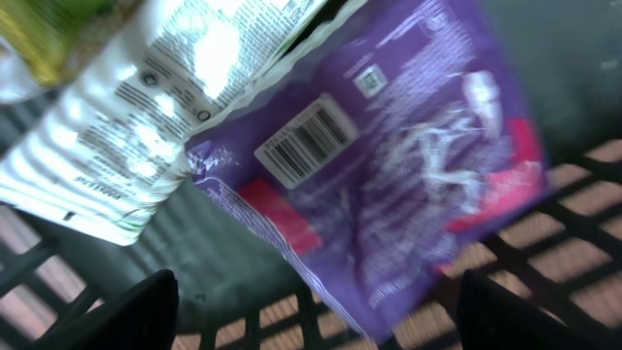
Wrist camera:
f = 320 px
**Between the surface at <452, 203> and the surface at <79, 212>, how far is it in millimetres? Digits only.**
183

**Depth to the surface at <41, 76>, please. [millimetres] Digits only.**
117

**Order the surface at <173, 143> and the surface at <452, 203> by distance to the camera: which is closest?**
surface at <452, 203>

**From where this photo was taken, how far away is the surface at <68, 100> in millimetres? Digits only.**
134

